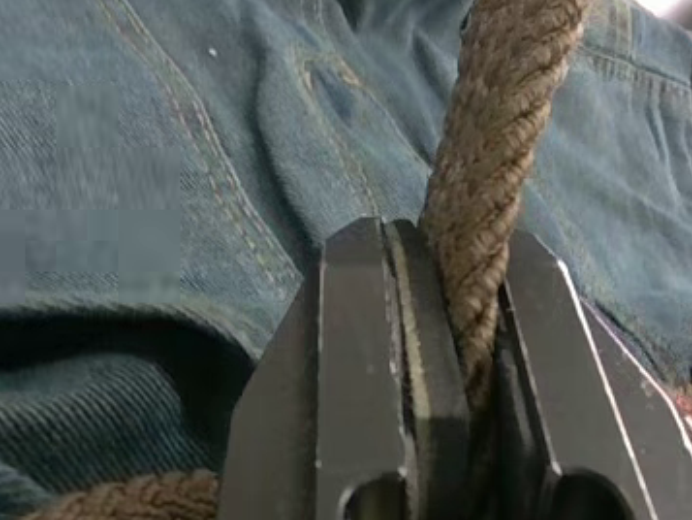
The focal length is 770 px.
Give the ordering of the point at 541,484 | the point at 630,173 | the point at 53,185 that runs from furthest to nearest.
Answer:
the point at 630,173 → the point at 53,185 → the point at 541,484

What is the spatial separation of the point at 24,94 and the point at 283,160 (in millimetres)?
55

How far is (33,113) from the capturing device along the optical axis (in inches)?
5.53

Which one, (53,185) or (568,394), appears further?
(53,185)

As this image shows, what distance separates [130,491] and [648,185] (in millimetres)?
272

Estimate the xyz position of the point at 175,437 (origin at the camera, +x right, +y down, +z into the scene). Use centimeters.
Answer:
(-2.4, 2.5, 10.8)

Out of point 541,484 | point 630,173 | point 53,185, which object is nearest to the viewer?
point 541,484

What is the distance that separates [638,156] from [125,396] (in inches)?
10.19

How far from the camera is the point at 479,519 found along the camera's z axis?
0.064 meters

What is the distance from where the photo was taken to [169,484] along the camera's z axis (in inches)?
3.03

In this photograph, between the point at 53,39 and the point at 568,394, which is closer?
the point at 568,394

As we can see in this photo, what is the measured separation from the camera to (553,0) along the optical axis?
6.7cm

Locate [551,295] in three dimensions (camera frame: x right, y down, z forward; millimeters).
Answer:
(18, 3, 68)

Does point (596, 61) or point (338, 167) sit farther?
point (596, 61)

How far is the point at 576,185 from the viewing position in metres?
0.273

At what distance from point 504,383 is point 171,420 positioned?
60 mm

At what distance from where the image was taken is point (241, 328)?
123 millimetres

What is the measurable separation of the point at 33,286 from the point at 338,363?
71 mm

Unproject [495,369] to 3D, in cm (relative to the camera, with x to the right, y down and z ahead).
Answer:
(1.3, 0.9, 6.5)

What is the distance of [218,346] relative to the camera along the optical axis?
0.117 meters

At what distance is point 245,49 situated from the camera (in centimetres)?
19.5

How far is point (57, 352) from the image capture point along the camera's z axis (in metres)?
0.107

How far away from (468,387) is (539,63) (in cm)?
2.9
